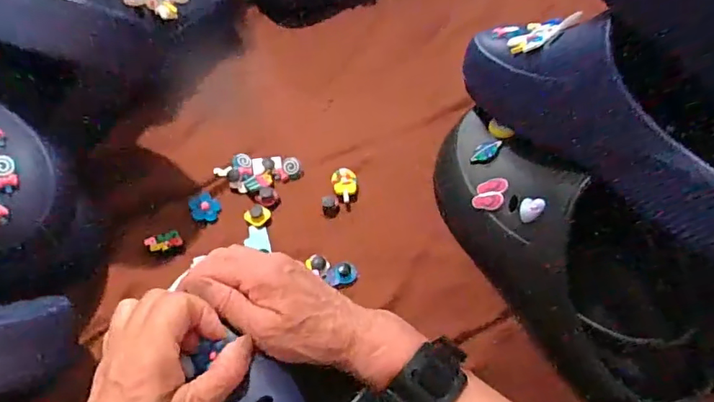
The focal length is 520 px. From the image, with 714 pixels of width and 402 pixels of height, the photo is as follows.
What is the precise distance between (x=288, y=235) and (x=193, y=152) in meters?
0.128

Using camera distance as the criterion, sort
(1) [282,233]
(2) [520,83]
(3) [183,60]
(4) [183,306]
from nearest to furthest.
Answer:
(4) [183,306] → (2) [520,83] → (1) [282,233] → (3) [183,60]

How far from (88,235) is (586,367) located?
1.255 feet

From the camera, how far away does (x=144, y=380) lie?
267 millimetres

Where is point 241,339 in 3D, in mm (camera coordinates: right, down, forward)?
(-71, 85, 315)

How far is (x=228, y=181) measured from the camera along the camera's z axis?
45.5cm

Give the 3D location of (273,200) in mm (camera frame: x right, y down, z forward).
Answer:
(-72, 0, 444)

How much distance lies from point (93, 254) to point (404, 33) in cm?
40.2

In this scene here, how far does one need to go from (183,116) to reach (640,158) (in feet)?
1.272

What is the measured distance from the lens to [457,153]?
0.442 m

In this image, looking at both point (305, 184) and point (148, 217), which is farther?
point (305, 184)

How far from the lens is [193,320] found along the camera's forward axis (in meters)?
0.304

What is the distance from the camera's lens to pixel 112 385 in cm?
27.1

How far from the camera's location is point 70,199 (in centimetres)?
39.7

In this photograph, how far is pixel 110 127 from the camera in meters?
0.446

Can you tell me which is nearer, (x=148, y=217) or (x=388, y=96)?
(x=148, y=217)

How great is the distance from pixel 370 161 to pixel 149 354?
10.77 inches

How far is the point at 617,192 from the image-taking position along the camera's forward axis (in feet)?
1.072

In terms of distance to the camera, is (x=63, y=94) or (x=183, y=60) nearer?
(x=63, y=94)

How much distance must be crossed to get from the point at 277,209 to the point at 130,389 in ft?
0.669

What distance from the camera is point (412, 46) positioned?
1.913 ft

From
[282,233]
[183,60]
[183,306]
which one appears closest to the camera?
[183,306]

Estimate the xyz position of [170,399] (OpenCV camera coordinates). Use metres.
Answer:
(-0.099, 0.105, 0.273)
